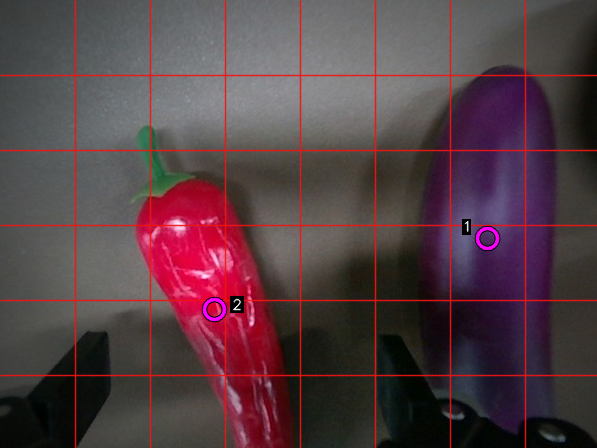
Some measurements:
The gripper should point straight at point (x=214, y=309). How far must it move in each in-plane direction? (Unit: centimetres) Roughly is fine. 1 to the left, 2 up
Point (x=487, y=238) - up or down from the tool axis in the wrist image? up
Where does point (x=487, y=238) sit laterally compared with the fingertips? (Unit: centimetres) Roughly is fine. 7 to the right
